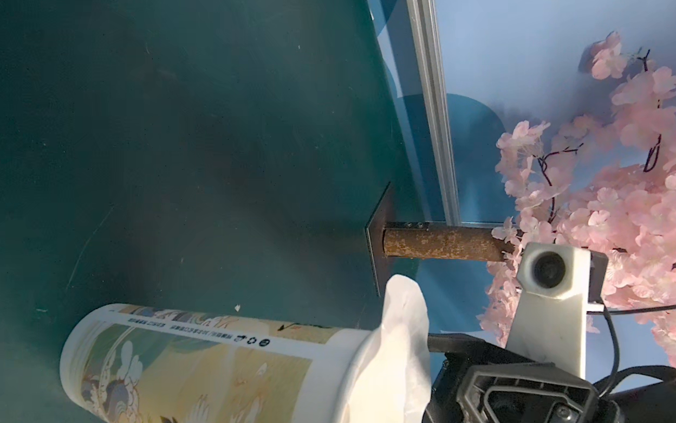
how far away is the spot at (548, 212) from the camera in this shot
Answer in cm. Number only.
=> 53.0
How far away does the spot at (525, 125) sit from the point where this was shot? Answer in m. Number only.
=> 0.577
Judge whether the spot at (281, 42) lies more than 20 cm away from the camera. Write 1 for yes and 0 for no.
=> 1
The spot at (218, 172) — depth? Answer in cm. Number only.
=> 28.2
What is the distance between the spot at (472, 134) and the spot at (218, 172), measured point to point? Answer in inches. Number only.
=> 21.1
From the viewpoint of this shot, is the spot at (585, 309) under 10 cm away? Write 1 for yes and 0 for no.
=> 0
